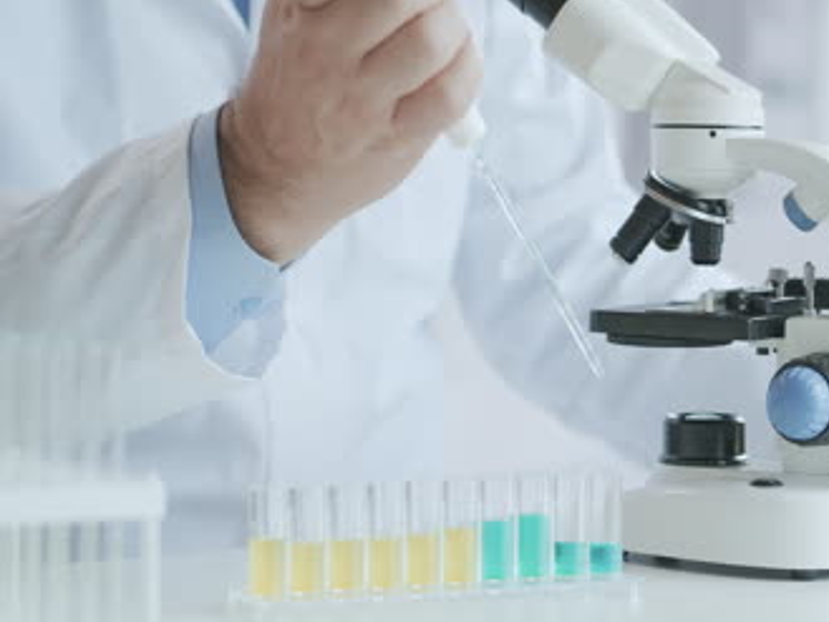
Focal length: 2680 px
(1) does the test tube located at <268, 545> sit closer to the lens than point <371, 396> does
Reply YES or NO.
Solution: YES.
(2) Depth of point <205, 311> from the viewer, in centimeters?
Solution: 117.0 cm.
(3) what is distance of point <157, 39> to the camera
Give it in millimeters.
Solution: 1334 mm.
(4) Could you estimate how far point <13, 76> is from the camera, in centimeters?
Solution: 129.5 cm.
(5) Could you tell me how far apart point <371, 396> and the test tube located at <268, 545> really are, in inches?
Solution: 14.0 in.
